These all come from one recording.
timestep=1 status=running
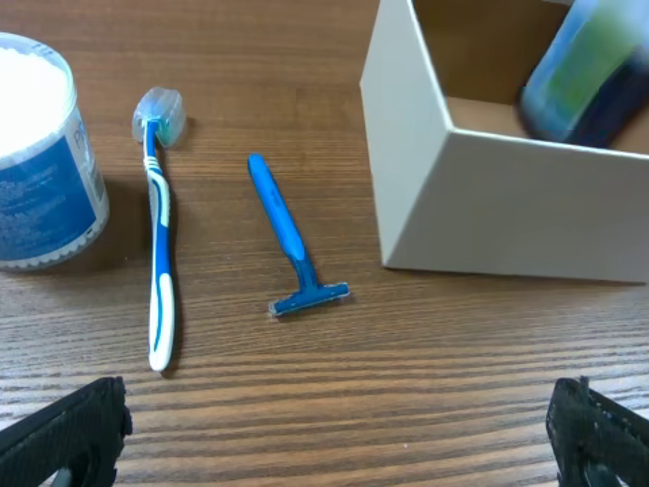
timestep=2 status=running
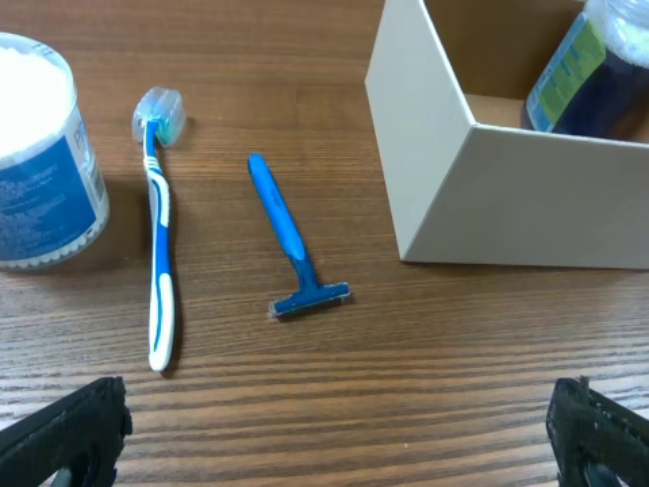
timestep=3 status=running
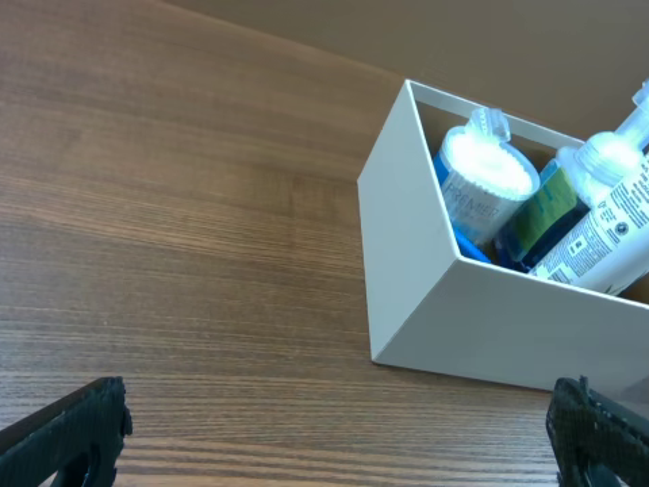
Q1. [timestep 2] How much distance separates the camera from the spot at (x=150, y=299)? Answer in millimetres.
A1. The camera is separated from the spot at (x=150, y=299) by 226 mm.

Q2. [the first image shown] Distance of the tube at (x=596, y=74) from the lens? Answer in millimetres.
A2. The depth of the tube at (x=596, y=74) is 281 mm.

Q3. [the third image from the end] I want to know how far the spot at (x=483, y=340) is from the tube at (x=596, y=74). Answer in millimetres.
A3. The distance of the spot at (x=483, y=340) from the tube at (x=596, y=74) is about 193 mm.

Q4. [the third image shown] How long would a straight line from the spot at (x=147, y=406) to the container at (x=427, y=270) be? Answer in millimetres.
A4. Measured in 3D, the distance from the spot at (x=147, y=406) to the container at (x=427, y=270) is 154 mm.

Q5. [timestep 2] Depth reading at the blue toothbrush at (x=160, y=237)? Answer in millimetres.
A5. The blue toothbrush at (x=160, y=237) sits 238 mm from the camera.

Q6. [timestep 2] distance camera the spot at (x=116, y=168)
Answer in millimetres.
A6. The distance between the lens and the spot at (x=116, y=168) is 275 mm.

